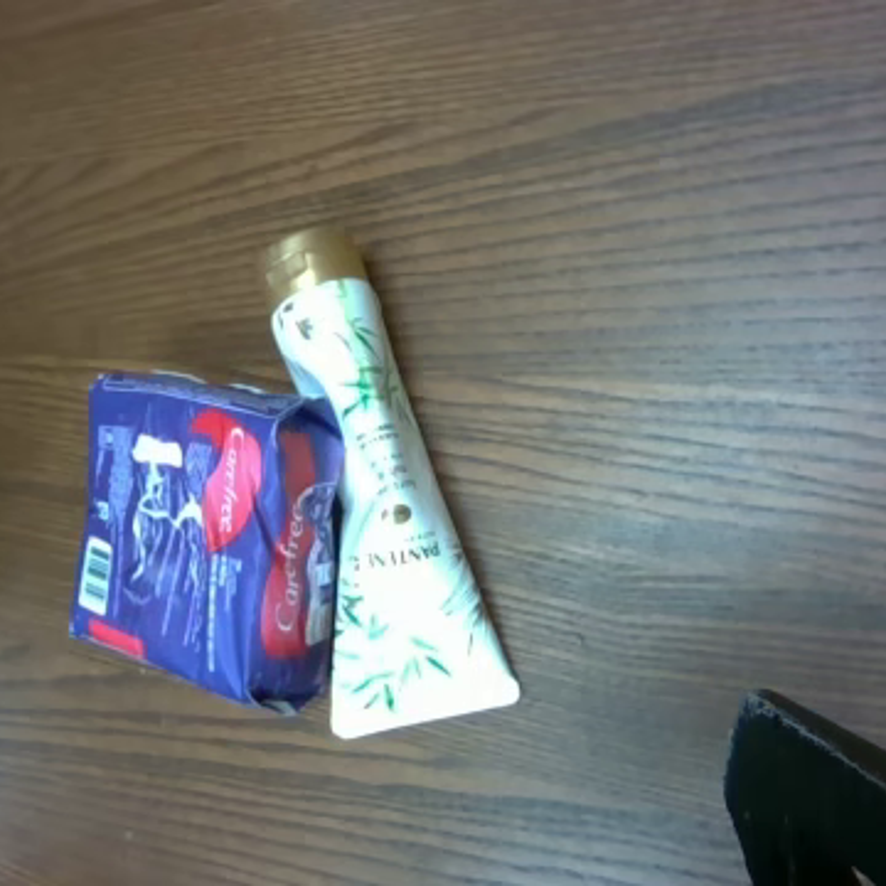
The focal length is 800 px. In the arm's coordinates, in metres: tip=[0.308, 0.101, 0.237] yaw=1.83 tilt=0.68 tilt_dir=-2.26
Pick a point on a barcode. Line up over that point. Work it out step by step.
Barcode: pixel (94, 554)
Going straight down, the gripper lands at: (604, 589)
Error right in the picture: about -0.214 m
Error up in the picture: about 0.010 m
Picture right, in the arm's axes = (cos(yaw), sin(yaw)) = (cos(1.83), sin(1.83)) = (-0.256, 0.967)
Picture up, in the arm's axes = (-sin(yaw), cos(yaw)) = (-0.967, -0.256)
Move = error right * picture right + error up * picture up = -0.214 * (-0.256, 0.967) + 0.010 * (-0.967, -0.256) = (0.045, -0.209) m
Goal = tip + move = (0.308, 0.101) + (0.045, -0.209) = (0.353, -0.108) m
Length of the move = sqrt(0.045^2 + (-0.209)^2) = 0.214 m
Lined up before moving (within 0.02 m)? 0.214 >= 0.02, so no
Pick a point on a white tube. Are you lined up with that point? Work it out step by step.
White tube: pixel (424, 673)
Going straight down, the gripper lands at: (604, 589)
Error right in the picture: about -0.066 m
Error up in the picture: about -0.034 m
Picture right, in the arm's axes = (cos(yaw), sin(yaw)) = (cos(1.83), sin(1.83)) = (-0.256, 0.967)
Picture up, in the arm's axes = (-sin(yaw), cos(yaw)) = (-0.967, -0.256)
Move = error right * picture right + error up * picture up = -0.066 * (-0.256, 0.967) + (-0.034) * (-0.967, -0.256) = (0.050, -0.055) m
Goal = tip + move = (0.308, 0.101) + (0.050, -0.055) = (0.358, 0.046) m
Length of the move = sqrt(0.050^2 + (-0.055)^2) = 0.074 m
Lined up (within 0.02 m)? 0.074 >= 0.02, so no
